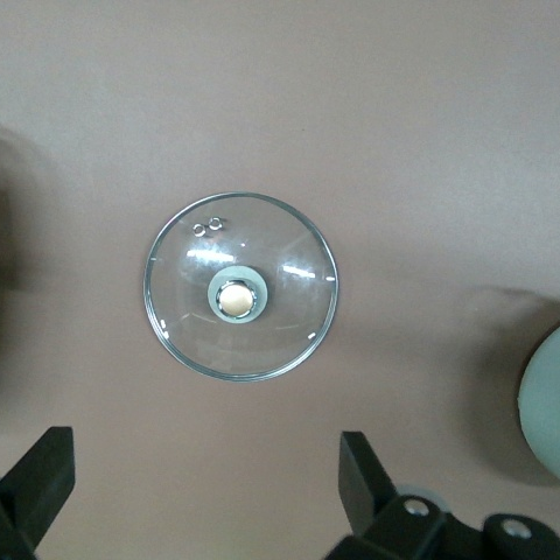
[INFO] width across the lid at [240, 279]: 10 inches
